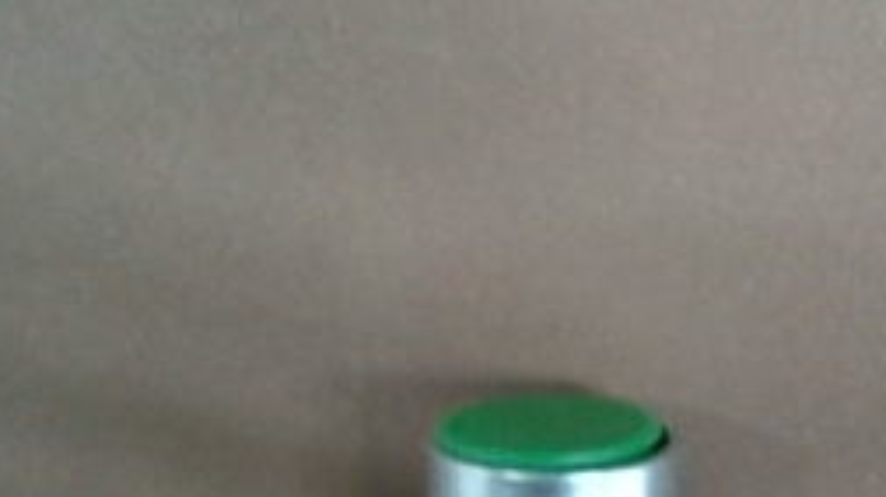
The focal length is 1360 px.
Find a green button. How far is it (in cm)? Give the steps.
Pixel: (534, 432)
Endpoints: (435, 432), (663, 432)
Apparent span = 663 - 435 = 228 px
Actual span: about 2.4 cm
Distance = focal length * actual span / apparent span = 1360 * 2.4 / 228 = 14.3 cm
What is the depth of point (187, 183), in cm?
15.3
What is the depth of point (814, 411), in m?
0.16
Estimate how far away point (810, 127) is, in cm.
15.2
